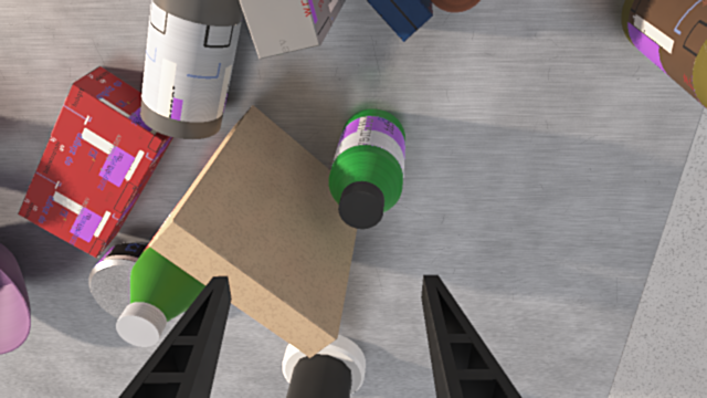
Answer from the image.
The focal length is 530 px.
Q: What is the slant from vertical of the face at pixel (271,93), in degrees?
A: 90°
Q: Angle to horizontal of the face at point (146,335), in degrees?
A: 0°
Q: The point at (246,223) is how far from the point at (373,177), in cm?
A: 9 centimetres
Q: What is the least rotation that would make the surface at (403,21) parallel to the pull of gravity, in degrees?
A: 90°
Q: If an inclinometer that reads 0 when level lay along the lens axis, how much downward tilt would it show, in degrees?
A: 57°
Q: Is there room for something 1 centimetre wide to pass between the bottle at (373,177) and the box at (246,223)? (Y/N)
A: Y
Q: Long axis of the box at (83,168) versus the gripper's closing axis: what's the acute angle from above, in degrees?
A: 55°
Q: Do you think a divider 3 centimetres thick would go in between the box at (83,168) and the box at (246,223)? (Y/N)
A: Y
